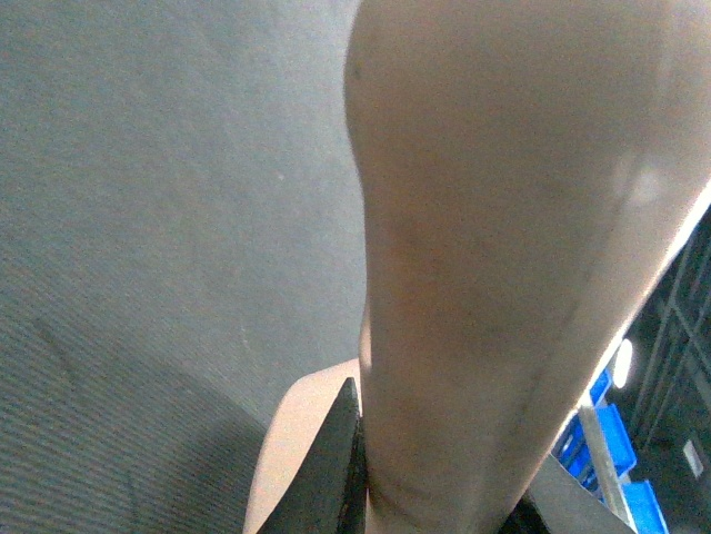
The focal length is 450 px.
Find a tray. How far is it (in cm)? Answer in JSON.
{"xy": [500, 221], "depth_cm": 4.4}
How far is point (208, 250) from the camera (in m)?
0.234
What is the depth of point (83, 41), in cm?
20.1
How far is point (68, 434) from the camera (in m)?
0.143
